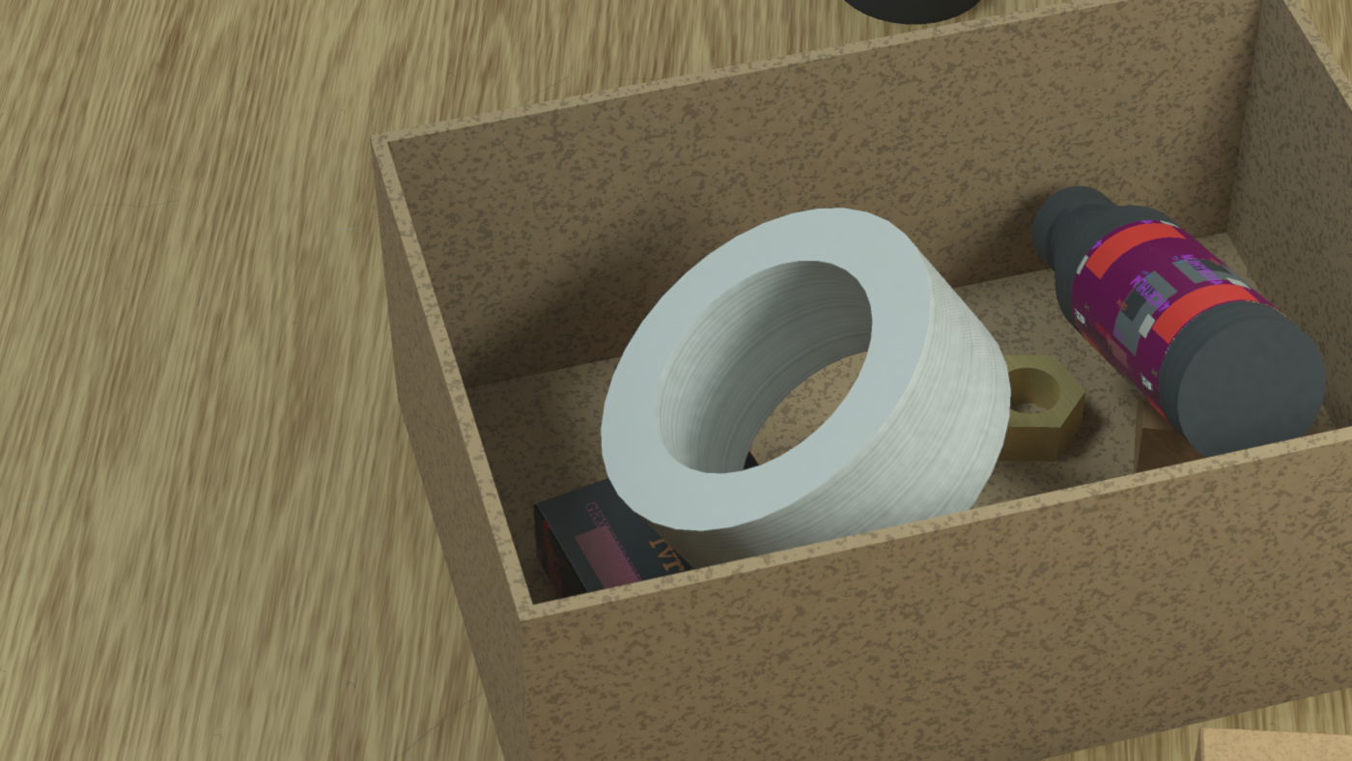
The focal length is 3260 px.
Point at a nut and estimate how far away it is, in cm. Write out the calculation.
Location: (1049, 394)
Edges: (1039, 461), (1044, 355)
Size in the image = sqrt((1044 - 1039)^2 + (461 - 355)^2) = 106 px
Real size: about 3.6 cm
Distance from the camera = focal length * real size / size in the image = 3260 * 3.6 / 106 = 110.7 cm
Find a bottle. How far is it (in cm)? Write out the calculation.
Location: (1179, 324)
Edges: (1119, 373), (1226, 266)
Size in the image = sqrt((1226 - 1119)^2 + (373 - 266)^2) = 151 px
Real size: about 4.6 cm
Distance from the camera = focal length * real size / size in the image = 3260 * 4.6 / 151 = 99.3 cm
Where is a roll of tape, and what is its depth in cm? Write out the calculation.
Location: (767, 345)
Edges: (602, 422), (991, 337)
Size in the image = sqrt((991 - 602)^2 + (422 - 337)^2) = 398 px
Real size: about 12.1 cm
Distance from the camera = focal length * real size / size in the image = 3260 * 12.1 / 398 = 99.1 cm
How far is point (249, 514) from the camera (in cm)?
106.2
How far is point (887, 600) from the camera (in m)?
0.914
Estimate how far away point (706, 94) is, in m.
1.028
